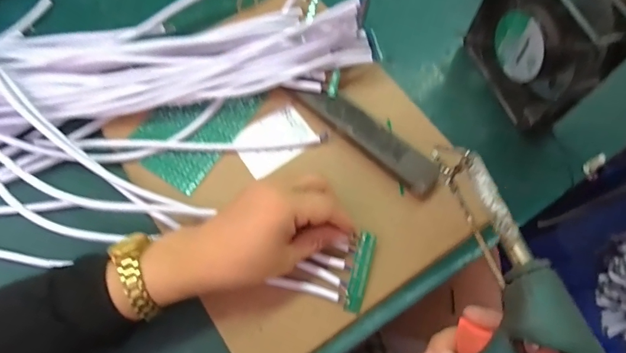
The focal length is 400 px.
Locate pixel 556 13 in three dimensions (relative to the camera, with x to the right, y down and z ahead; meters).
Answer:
(0.195, -0.130, 0.321)

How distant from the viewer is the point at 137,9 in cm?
45.6

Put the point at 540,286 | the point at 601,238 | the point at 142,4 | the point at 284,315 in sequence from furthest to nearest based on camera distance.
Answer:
the point at 601,238
the point at 142,4
the point at 284,315
the point at 540,286

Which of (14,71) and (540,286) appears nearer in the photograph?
(540,286)

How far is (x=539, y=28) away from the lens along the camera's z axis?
1.051 ft

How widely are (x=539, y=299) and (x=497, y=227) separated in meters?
0.049

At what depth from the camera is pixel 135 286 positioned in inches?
10.60

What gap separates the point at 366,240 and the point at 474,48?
237mm

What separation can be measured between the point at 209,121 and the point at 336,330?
0.218 metres

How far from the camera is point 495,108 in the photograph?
405 mm

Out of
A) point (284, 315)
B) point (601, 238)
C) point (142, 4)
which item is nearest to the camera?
point (284, 315)

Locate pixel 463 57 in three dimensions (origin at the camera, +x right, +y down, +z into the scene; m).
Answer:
(0.160, -0.127, 0.428)

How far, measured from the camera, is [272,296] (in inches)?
12.62

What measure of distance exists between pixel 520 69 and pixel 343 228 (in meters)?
0.211

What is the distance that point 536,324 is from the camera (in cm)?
23.1

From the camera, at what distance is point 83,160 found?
34.8cm

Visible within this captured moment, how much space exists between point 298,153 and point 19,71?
0.862 ft

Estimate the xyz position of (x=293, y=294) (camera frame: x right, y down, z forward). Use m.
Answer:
(-0.015, 0.094, 0.322)

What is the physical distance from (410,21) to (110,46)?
31.6cm

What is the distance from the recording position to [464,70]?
42.7cm

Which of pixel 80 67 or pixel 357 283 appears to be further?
pixel 80 67

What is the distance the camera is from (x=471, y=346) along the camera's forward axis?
0.865ft

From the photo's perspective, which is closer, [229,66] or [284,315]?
[284,315]
